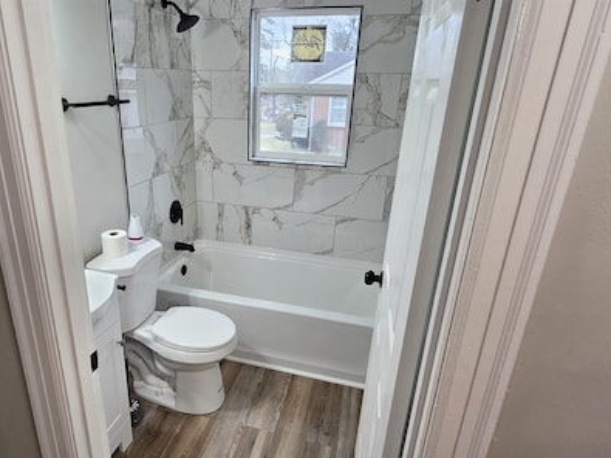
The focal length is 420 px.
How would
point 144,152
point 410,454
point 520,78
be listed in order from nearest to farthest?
point 520,78 → point 410,454 → point 144,152

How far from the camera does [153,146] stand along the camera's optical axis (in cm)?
226

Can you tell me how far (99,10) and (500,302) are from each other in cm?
192

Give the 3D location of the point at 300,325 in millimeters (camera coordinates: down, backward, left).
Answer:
(503, -2169, 36)

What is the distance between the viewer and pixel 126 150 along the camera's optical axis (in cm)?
201

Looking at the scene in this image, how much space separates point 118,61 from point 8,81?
150 centimetres

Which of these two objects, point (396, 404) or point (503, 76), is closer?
point (503, 76)

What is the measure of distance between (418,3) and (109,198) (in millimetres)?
1886

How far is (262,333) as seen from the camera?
2.24 m

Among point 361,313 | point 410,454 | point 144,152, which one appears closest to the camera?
point 410,454

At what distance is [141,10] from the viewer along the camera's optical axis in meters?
2.00

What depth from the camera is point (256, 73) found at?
8.50 feet

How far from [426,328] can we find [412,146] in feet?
1.58

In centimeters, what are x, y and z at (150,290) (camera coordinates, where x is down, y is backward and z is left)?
(28, -184, 72)

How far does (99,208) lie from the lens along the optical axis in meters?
1.85

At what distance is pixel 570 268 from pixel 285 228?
7.58ft

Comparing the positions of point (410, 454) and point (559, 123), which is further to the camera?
point (410, 454)

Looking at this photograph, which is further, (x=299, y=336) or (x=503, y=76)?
(x=299, y=336)

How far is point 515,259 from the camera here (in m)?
0.57

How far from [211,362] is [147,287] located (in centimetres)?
44

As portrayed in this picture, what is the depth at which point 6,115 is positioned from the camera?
565 millimetres

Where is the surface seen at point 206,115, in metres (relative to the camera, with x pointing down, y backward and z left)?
(-0.75, -2.68, 0.66)

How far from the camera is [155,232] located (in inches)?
93.8
